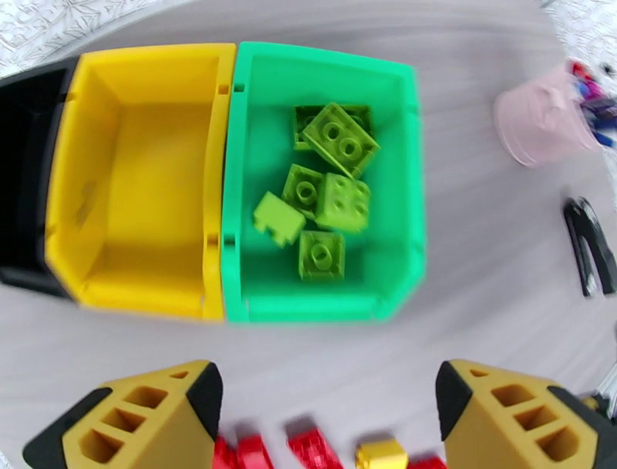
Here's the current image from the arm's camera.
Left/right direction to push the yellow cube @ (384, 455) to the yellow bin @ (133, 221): left.
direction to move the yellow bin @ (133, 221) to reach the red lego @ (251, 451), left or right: right
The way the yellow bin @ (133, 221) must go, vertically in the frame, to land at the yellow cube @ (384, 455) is down.
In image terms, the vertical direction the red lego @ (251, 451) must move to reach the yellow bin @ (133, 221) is up.
